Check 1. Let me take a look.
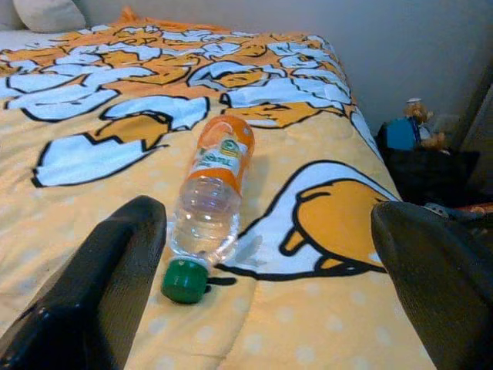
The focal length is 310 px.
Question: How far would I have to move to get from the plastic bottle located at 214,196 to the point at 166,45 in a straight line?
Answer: roughly 31.2in

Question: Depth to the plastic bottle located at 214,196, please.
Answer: roughly 9.7in

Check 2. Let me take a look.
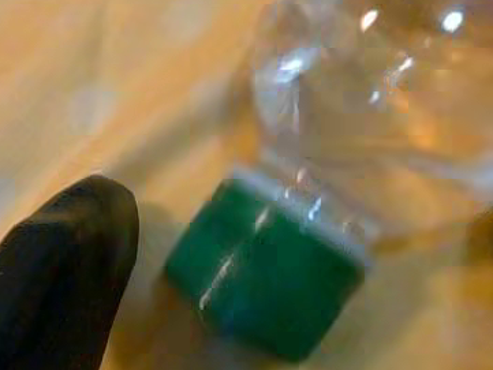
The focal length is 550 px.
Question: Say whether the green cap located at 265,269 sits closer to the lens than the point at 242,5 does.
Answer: yes

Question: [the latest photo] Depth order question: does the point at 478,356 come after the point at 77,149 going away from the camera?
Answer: no

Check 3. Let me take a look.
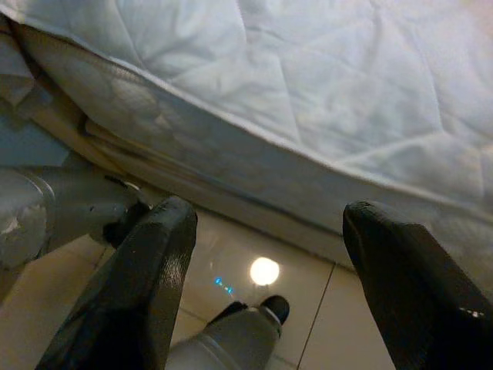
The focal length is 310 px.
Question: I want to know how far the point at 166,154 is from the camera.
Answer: roughly 20.1in

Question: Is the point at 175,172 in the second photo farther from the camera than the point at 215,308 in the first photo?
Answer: no

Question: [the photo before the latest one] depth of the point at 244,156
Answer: roughly 4.3in

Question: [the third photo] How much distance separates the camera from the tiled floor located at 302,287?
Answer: roughly 29.4in

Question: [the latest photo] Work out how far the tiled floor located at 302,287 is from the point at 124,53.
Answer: roughly 24.5in

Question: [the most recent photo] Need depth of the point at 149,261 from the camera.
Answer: roughly 2.6in

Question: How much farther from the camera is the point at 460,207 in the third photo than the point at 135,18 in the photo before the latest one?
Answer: 6.6in

